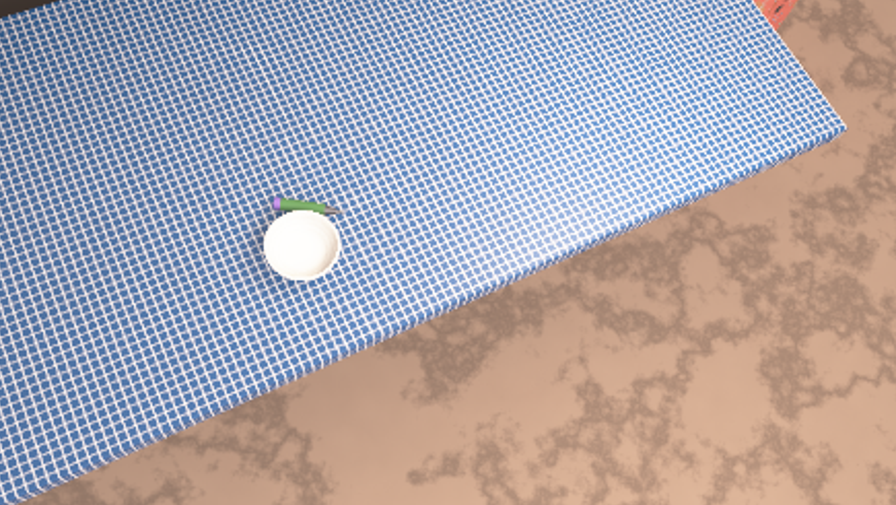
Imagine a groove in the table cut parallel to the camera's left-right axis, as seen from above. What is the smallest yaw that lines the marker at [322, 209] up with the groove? 5 degrees
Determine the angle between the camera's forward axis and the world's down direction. 24 degrees
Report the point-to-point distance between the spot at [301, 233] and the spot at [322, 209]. 4 centimeters
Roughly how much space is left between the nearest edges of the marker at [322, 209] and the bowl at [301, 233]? 1 centimeter
